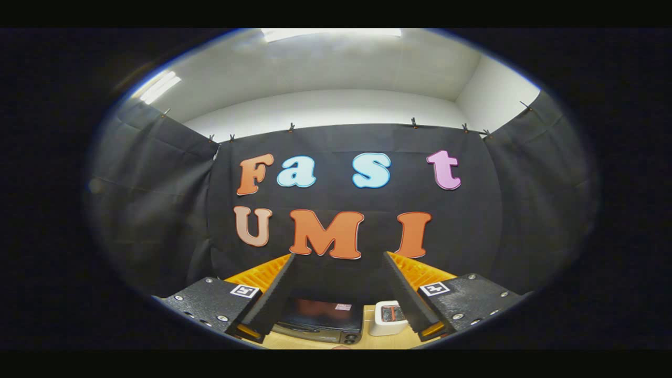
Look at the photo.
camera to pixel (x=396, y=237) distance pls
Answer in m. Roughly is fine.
0.79 m.
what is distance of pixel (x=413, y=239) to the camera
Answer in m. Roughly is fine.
0.78 m.
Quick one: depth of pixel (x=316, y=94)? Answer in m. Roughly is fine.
2.01 m.
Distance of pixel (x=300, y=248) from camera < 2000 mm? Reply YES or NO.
YES.
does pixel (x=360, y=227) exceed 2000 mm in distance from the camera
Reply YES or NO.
NO.
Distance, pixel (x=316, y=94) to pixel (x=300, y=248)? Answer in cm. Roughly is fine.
227 cm.
